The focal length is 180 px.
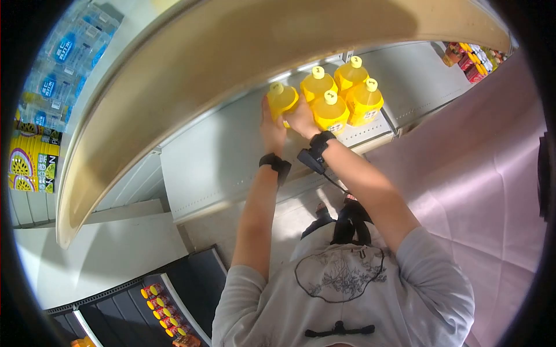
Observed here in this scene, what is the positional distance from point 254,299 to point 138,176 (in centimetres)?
103.1

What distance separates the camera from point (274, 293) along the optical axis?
209 millimetres

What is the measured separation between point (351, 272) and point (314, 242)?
22.4cm

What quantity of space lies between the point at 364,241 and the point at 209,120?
2.128 ft

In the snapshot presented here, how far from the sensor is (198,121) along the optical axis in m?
0.622

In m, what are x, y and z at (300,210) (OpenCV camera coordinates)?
(0.144, 0.256, 1.319)

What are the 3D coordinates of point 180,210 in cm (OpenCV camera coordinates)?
(-40.7, 13.8, 62.9)

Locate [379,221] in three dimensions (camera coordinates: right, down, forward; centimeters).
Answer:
(16.2, 7.3, 25.5)

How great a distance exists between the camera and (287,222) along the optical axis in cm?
129.6

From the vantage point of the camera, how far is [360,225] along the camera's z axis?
16.95 inches

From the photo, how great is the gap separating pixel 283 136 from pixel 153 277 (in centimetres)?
114.3

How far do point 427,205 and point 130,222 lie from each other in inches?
70.24

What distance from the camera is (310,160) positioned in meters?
0.386

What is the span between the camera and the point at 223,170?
0.599 metres

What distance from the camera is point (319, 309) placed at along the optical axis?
175mm

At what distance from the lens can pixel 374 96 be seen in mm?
367

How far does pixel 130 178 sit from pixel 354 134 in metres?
1.145

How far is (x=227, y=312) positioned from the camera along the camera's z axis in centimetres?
18.5
